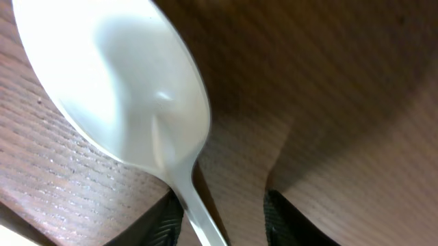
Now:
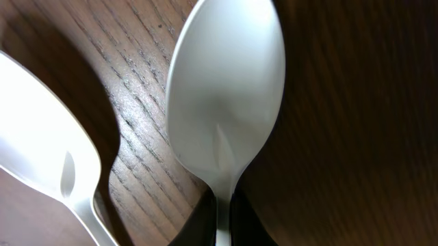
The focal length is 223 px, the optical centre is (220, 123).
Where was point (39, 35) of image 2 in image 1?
out of view
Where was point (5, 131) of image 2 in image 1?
out of view
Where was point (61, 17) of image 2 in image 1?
out of view
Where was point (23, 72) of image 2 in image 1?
out of view
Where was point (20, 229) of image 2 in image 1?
out of view
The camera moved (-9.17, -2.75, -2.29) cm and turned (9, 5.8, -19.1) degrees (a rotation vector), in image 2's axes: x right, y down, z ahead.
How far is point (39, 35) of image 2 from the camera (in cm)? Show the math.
Same point in image 1: out of view, so can't triangulate
Estimated depth ≈ 7.0 cm
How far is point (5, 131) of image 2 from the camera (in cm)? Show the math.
Same point in image 1: out of view, so can't triangulate
Estimated depth ≈ 7.4 cm
